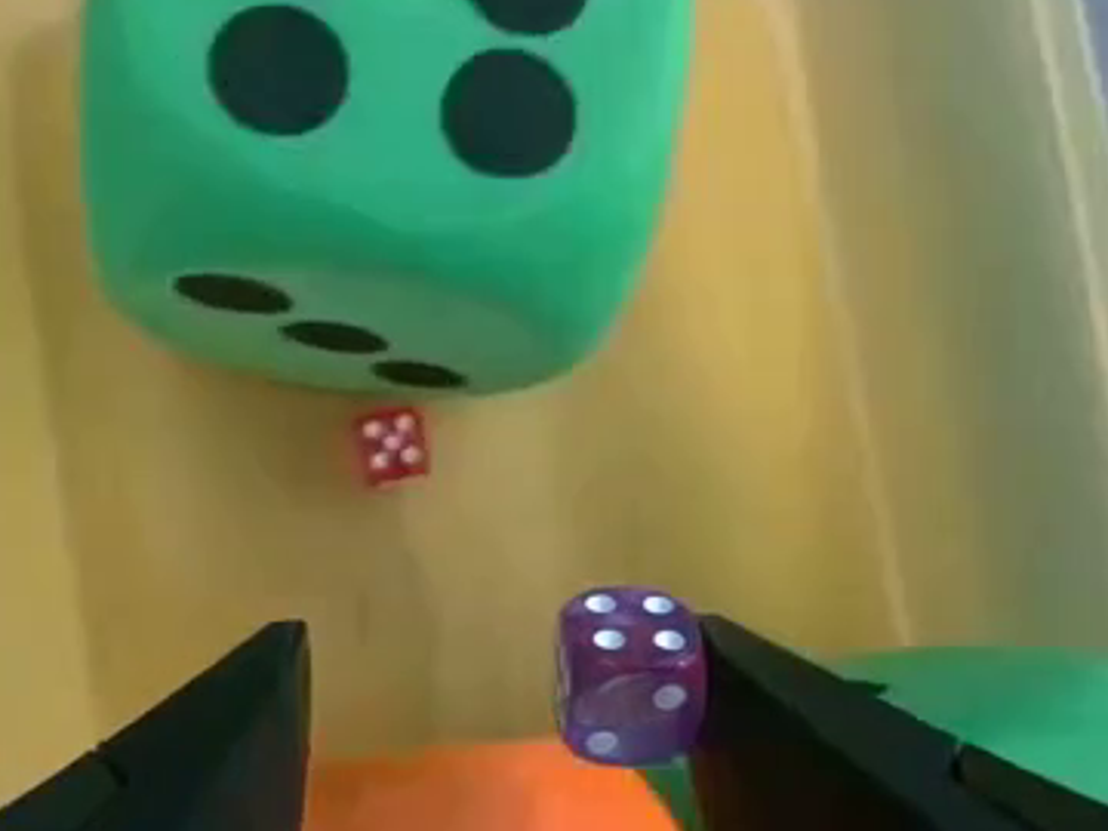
### Which direction should the small purple die at 626,672 be nudged, left or right, to bring it sideways toward the small red die at 392,444 in the picture?
left

### If one person said the small purple die at 626,672 is left of the small red die at 392,444 and another said the small red die at 392,444 is left of the small purple die at 626,672, which claim would be right, the first claim or the second claim?
the second claim

### If you index the photo as a matrix with rows counted from the top, does the small red die at 392,444 sit in a later row than the small purple die at 626,672?
no

